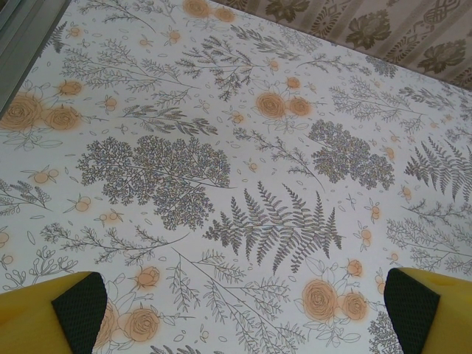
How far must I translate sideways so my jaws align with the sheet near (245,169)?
0.5 cm right
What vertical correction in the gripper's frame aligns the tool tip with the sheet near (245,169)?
6.5 cm down
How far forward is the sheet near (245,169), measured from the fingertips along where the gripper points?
Approx. 23.4 cm
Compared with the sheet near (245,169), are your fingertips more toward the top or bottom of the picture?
Bottom
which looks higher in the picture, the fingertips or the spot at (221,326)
The fingertips
